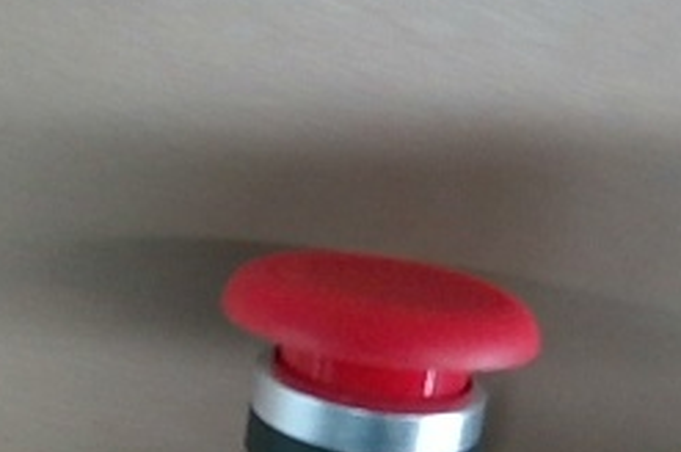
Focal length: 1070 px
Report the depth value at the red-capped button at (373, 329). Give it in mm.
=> Approximately 126 millimeters.
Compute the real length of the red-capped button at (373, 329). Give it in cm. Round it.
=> It comes to about 4 centimeters.
